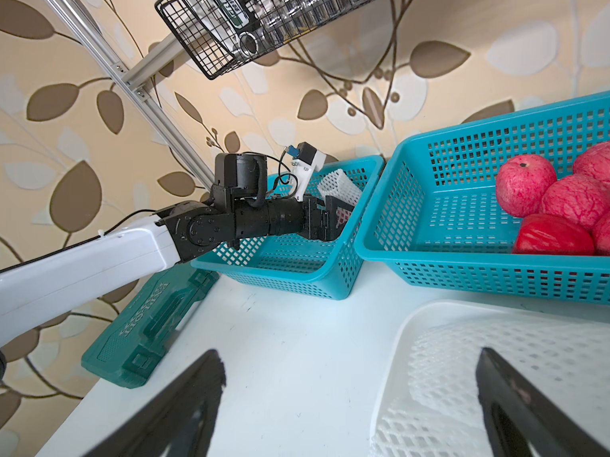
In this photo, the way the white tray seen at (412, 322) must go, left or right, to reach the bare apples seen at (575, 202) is right.
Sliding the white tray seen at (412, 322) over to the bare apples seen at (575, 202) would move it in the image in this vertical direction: up.
